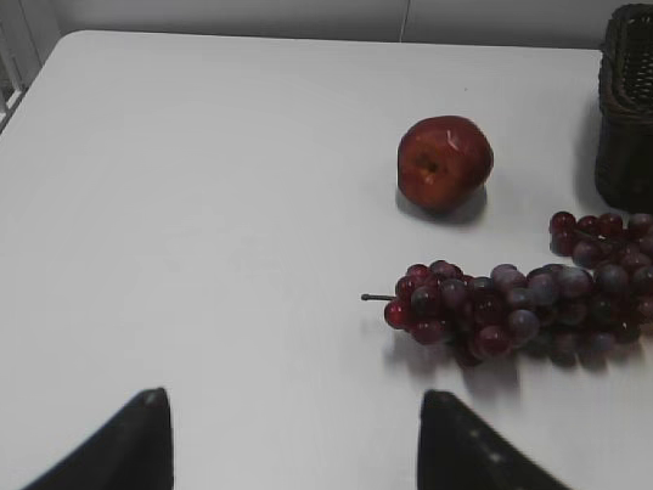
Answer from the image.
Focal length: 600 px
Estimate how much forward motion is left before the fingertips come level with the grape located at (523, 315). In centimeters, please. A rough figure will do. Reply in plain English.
The fingertips would draw even with the grape located at (523, 315) after a forward move of 23 cm.
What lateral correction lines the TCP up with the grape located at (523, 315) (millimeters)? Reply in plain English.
The horizontal offset in the image from the tool tip to the grape located at (523, 315) is 145 mm to the right.
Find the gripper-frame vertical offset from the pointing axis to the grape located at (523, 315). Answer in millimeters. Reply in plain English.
The up/down offset of the grape located at (523, 315) from the tool axis, in the gripper's own frame, is 84 mm down.
